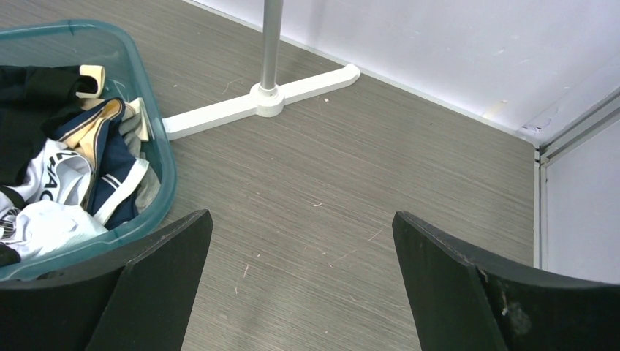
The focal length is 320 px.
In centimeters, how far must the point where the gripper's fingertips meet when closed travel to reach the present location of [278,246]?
28.6

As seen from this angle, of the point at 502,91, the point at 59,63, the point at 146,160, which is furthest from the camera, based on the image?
the point at 502,91

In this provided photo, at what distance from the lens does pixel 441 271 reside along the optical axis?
9.8 cm

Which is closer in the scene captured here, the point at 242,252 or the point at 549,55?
the point at 242,252

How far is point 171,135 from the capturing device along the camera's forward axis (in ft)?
1.549

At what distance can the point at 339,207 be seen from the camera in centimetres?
46.7

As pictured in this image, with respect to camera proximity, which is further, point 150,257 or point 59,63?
point 59,63

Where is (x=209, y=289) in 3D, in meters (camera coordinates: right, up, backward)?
(-0.118, -0.134, -0.384)

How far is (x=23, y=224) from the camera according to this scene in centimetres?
31.3

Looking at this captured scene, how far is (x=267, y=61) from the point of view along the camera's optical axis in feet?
1.512

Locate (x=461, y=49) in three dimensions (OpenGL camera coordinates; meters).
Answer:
(0.273, 0.228, -0.550)

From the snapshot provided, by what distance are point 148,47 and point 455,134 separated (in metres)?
0.583

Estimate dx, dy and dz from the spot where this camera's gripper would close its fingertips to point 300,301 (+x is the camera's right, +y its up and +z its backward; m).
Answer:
(-0.004, -0.134, -0.243)

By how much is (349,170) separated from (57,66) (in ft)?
1.577

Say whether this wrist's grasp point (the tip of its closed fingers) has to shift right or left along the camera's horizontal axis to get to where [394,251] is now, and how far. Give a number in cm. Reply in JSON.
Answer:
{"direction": "right", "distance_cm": 12.7}

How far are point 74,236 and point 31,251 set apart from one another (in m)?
0.036

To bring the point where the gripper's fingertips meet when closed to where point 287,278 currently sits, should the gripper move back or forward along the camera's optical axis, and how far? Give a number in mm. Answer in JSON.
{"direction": "forward", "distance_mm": 255}

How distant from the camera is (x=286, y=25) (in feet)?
2.100

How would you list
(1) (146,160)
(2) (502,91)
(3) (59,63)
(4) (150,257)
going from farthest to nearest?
(2) (502,91) → (3) (59,63) → (1) (146,160) → (4) (150,257)

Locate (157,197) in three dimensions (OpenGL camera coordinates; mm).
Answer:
(-162, -19, -344)

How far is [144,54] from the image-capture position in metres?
0.561

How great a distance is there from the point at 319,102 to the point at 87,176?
37.2 centimetres

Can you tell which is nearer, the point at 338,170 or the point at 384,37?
the point at 338,170

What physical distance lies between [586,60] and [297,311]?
580mm

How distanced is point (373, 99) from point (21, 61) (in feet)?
1.827

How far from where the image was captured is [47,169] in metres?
0.335

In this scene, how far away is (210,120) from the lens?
488 millimetres
